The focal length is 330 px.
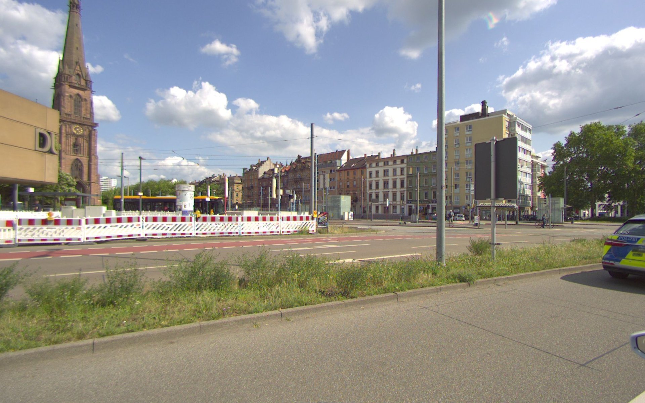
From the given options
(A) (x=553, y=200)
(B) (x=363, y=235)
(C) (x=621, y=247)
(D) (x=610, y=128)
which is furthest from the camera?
(D) (x=610, y=128)

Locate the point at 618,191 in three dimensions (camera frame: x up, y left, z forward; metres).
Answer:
(2.45, -59.60, 67.06)

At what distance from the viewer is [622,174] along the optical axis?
214 ft

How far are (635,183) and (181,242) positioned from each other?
286ft

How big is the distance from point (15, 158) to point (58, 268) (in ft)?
54.5

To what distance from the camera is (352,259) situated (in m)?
10.1

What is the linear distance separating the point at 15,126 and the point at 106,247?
14190mm

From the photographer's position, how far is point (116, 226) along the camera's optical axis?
68.4ft

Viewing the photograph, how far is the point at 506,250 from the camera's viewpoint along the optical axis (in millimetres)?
10813

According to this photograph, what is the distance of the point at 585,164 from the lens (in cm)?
6724

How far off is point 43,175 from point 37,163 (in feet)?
2.70

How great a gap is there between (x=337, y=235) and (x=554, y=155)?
252 ft

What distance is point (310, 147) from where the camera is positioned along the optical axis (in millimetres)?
22681

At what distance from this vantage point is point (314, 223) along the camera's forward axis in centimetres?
1922

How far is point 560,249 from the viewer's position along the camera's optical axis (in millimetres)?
10776

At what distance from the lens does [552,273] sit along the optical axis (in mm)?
7508

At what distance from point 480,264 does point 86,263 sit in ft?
31.9

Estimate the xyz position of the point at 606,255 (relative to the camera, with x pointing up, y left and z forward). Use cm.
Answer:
(-102, -580, 681)

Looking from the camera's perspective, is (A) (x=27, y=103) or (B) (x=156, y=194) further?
(B) (x=156, y=194)

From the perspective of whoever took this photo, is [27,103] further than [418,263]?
Yes

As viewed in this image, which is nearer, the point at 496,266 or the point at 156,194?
the point at 496,266

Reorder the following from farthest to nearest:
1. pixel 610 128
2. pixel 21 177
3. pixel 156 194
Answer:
pixel 610 128, pixel 156 194, pixel 21 177

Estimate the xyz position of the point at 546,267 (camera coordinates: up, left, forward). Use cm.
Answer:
(-142, -511, 764)
